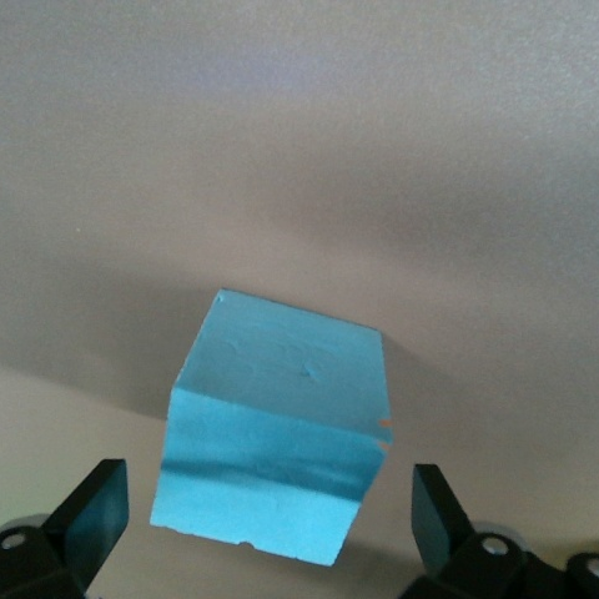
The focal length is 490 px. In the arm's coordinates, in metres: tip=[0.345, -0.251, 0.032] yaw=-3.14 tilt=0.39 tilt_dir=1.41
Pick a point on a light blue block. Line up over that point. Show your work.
Light blue block: pixel (272, 423)
Where the gripper would land: (270, 487)
Gap right in the image ≈ 0.005 m
Gap up in the image ≈ 0.043 m
Image right, in the arm's axes = (cos(yaw), sin(yaw)) = (cos(-3.14), sin(-3.14)) = (-1.000, -0.002)
Image up, in the arm's axes = (-sin(yaw), cos(yaw)) = (0.002, -1.000)
Move = gap right × image right + gap up × image up = 0.005 × (-1.000, -0.002) + 0.043 × (0.002, -1.000) = (-0.005, -0.043) m
New position = tip + move = (0.345, -0.251) + (-0.005, -0.043) = (0.340, -0.294) m
Length of the move = √((-0.005)² + (-0.043)²) = 0.043 m
Lined up before the move (within 0.02 m)? 0.043 ≥ 0.02, so no
